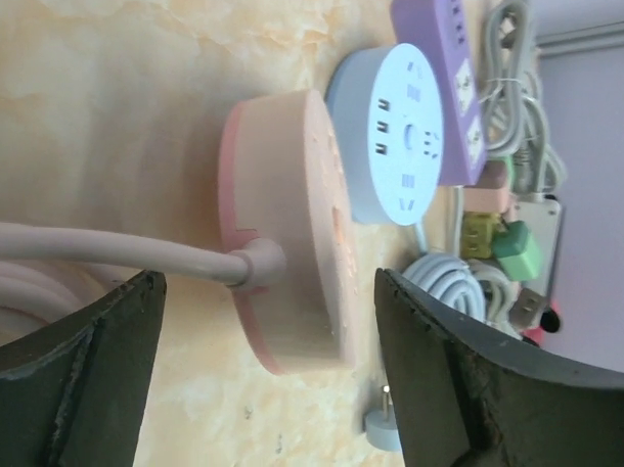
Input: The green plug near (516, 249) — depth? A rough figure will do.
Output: 41cm.
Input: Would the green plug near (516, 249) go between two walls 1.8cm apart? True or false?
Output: False.
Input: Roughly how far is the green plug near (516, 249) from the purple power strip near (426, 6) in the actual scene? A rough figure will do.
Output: 24cm.
